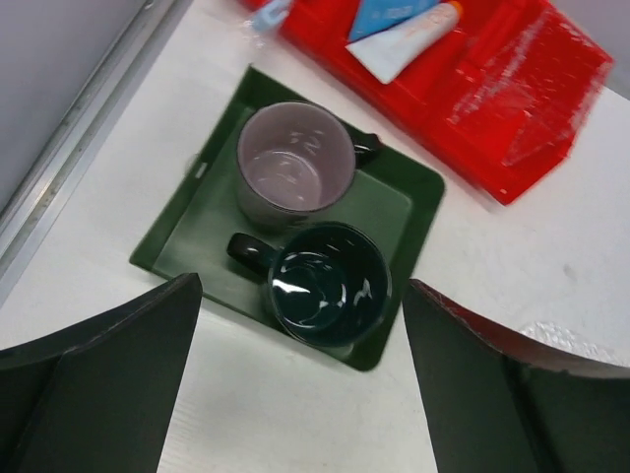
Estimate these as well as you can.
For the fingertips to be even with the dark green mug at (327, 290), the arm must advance 10 cm.
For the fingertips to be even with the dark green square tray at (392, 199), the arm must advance 20 cm.
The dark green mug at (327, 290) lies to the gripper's right.
